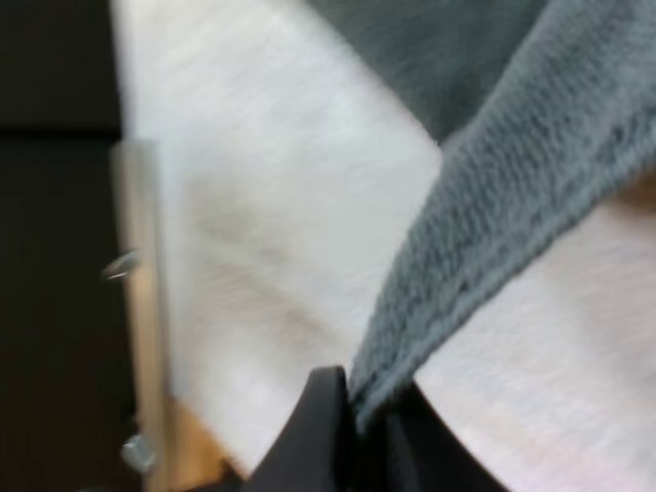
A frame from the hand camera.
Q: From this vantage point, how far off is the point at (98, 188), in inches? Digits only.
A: 41.7
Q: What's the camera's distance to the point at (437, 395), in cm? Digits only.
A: 29.1
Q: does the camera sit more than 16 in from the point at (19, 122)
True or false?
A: true
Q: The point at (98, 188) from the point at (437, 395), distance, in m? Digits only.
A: 0.906
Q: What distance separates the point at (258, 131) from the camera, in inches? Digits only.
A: 16.1
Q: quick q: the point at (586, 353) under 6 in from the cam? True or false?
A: false
